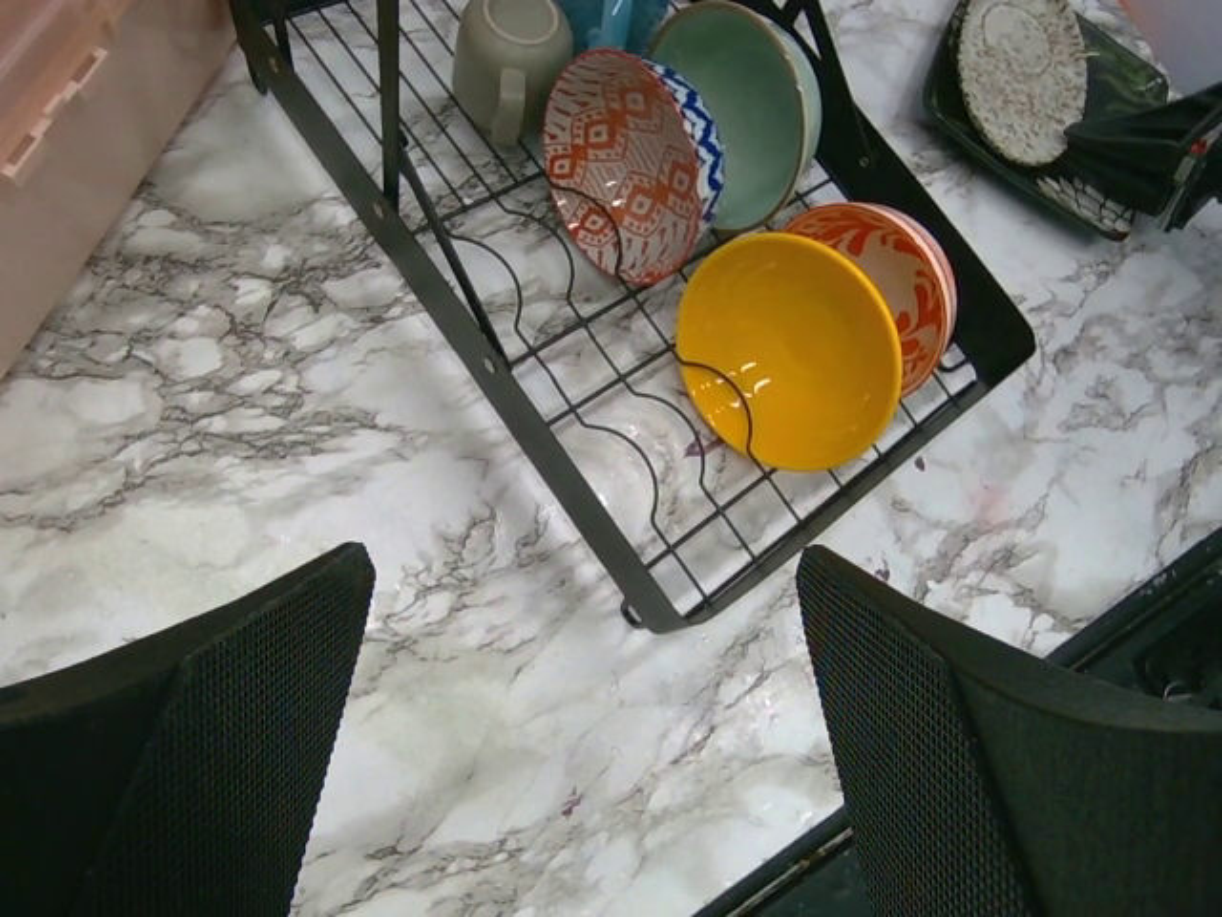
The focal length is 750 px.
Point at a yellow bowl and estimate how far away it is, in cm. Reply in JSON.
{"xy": [787, 325], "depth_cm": 38.4}
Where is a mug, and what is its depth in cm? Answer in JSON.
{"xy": [516, 42], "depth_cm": 38.6}
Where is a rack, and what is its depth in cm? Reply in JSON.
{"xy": [566, 344], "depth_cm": 42.8}
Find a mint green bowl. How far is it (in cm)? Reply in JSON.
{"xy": [749, 71], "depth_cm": 38.9}
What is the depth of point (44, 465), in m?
0.34
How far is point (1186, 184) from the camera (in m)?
0.52
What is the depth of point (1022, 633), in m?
0.46
